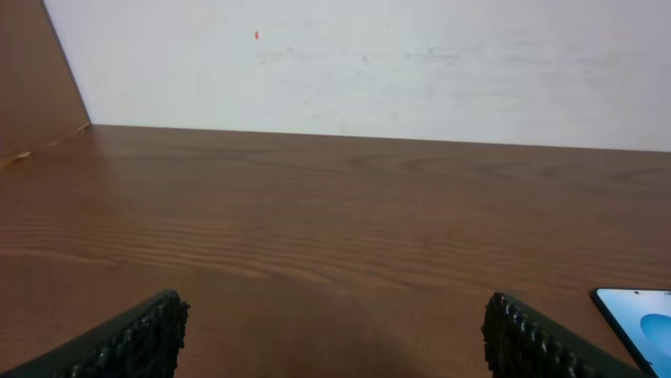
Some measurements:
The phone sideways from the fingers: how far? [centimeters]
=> Close to 25.2 centimeters to the right.
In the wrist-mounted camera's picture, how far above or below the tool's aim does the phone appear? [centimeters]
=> Estimate: 14.4 centimeters down.
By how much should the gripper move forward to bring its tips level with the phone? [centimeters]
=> The phone is 14.2 centimeters ahead.
